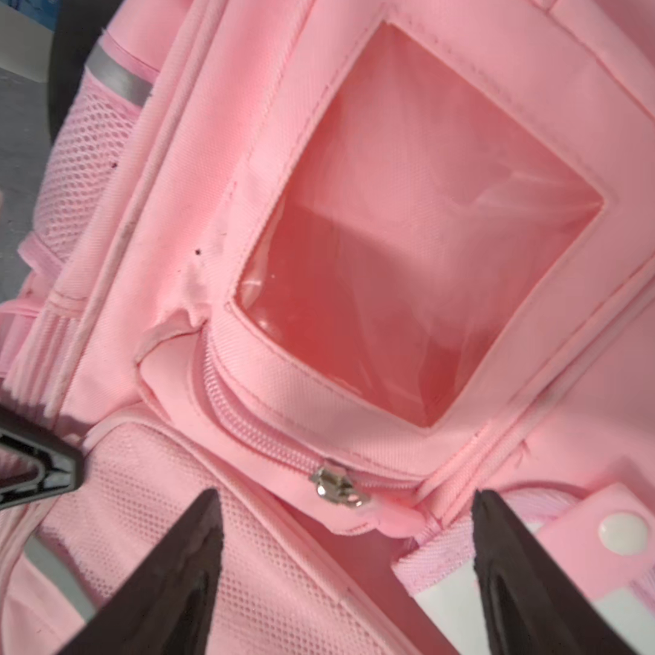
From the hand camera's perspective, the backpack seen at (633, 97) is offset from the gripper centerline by 3 inches up.
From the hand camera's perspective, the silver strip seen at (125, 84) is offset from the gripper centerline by 3 inches up.
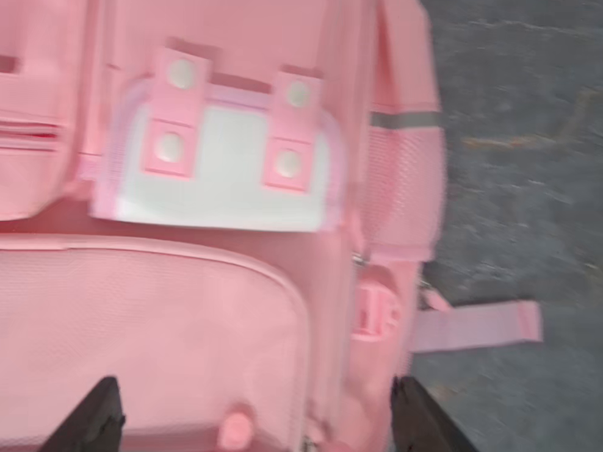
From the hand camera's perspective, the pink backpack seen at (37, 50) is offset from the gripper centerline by 2 inches up.
